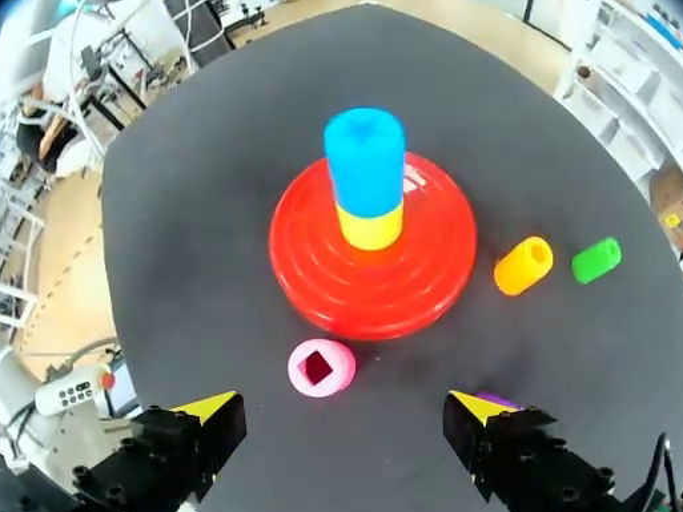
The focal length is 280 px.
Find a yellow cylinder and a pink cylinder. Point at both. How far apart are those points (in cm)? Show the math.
Yellow cylinder: at (526, 263), depth ≈ 16.6 cm
Pink cylinder: at (322, 366), depth ≈ 17.8 cm
Gap across the image ≈ 15.4 cm
Depth gap = 17.8 − 16.6 = 1.2 cm
Straight-line distance = √(gap across the image² + depth gap²) = √(15.4² + 1.2²) = 15.4 cm
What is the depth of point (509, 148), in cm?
24.0
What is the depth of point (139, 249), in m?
0.27
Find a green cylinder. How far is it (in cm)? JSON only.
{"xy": [594, 261], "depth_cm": 17.7}
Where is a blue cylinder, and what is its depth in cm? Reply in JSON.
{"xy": [364, 137], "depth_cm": 11.4}
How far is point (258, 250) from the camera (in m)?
0.24
